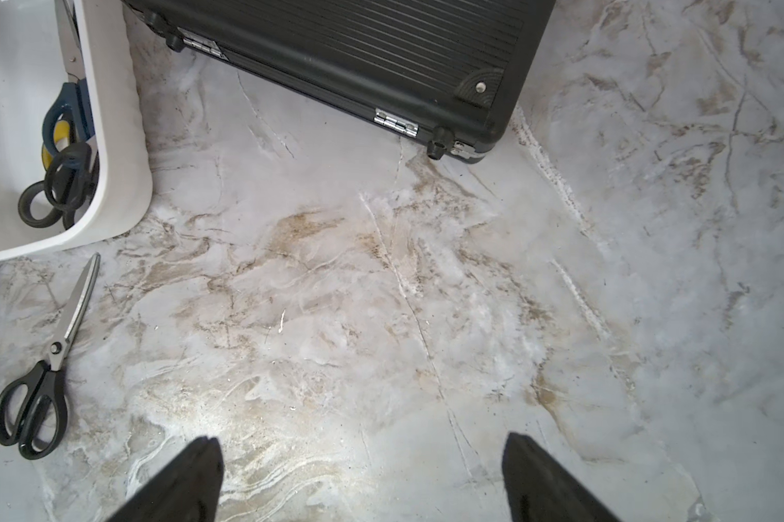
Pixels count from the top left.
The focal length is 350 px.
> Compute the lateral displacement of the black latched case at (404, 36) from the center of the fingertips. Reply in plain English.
The horizontal offset in the image from the tool tip to the black latched case is 2.3 centimeters right.
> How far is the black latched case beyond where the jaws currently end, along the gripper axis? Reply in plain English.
The along-axis distance from the fingertips to the black latched case works out to 19.6 centimeters.
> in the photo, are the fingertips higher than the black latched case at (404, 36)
No.
